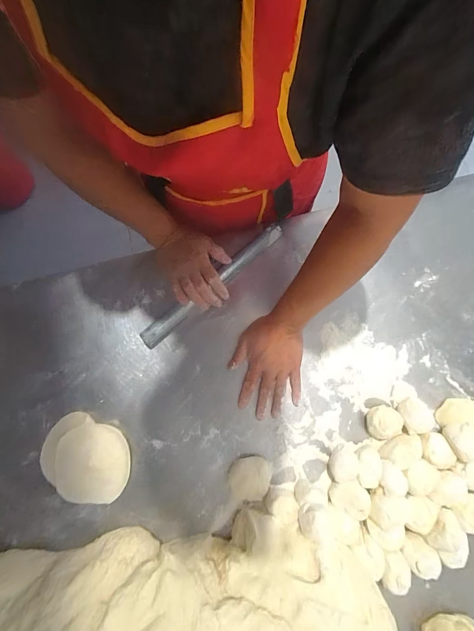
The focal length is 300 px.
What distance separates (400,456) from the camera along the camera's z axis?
0.433 metres

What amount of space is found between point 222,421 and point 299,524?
0.174 meters

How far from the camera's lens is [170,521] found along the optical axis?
1.479 ft

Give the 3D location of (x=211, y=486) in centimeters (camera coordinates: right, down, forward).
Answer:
(-3.9, 26.3, 45.7)

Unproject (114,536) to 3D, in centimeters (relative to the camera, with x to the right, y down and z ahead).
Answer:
(-17.3, 31.1, 41.8)

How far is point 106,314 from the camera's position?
0.505 metres

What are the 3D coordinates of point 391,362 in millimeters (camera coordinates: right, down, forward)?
(256, 78, 494)

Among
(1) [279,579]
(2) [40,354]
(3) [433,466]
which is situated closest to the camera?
(1) [279,579]

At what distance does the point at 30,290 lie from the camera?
21.52 inches

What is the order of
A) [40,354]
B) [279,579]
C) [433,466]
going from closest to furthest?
[279,579], [433,466], [40,354]

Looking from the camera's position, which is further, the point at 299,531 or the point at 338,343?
the point at 338,343

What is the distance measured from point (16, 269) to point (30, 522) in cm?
125.6

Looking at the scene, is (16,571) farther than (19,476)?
No

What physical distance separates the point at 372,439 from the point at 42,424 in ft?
1.725

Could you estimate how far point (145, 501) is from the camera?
45.6cm

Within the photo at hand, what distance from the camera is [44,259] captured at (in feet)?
4.742

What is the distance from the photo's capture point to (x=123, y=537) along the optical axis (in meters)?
0.417

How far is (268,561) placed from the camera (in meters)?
0.387

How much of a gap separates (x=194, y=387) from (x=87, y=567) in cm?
25.9

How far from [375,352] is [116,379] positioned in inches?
16.99

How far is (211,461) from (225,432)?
4.7 cm

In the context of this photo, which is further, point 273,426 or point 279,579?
point 273,426

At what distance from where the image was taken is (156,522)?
45.1cm
